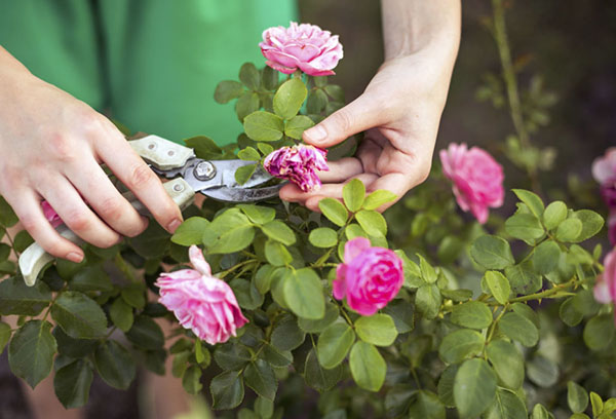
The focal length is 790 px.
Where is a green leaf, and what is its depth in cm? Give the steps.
Location: (32, 351)
Endpoints: (28, 383), (37, 320)
Apparent span = sqrt((37 - 28)**2 + (383 - 320)**2) = 64 px
Real span ~ 4.7 cm
Distance = focal length * real span / apparent span = 790 * 4.7 / 64 = 58.0 cm
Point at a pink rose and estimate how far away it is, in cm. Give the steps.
Location: (201, 300)
Endpoints: (175, 271), (233, 335)
Apparent span = sqrt((233 - 175)**2 + (335 - 271)**2) = 86 px
Real span ~ 5.7 cm
Distance = focal length * real span / apparent span = 790 * 5.7 / 86 = 52.4 cm
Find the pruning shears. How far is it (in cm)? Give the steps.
Location: (177, 189)
Endpoints: (21, 255), (253, 162)
Apparent span = sqrt((253 - 21)**2 + (255 - 162)**2) = 250 px
Real span ~ 19.2 cm
Distance = focal length * real span / apparent span = 790 * 19.2 / 250 = 60.7 cm
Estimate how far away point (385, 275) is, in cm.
51.2
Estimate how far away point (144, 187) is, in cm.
56.5
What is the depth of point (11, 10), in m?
0.717
